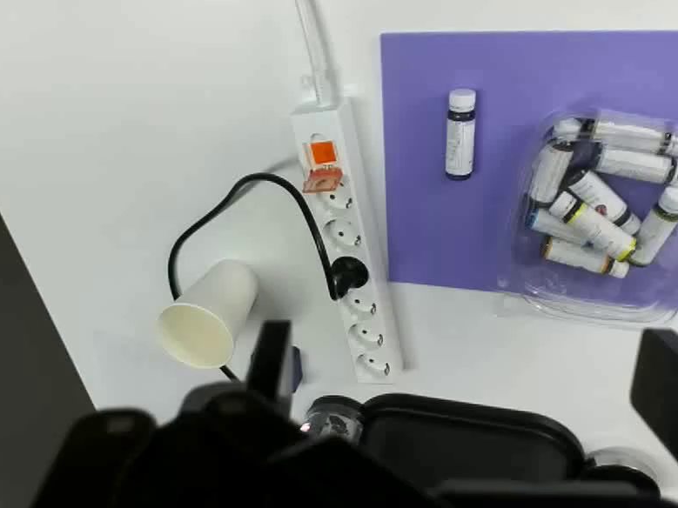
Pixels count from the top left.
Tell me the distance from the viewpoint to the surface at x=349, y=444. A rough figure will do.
~9 cm

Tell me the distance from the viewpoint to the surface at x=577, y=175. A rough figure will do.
~56 cm

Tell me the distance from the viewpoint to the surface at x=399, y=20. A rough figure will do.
~55 cm

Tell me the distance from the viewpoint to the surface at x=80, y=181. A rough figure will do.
~74 cm

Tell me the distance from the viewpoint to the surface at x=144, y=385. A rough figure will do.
~92 cm

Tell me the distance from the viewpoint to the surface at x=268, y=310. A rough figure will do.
~78 cm

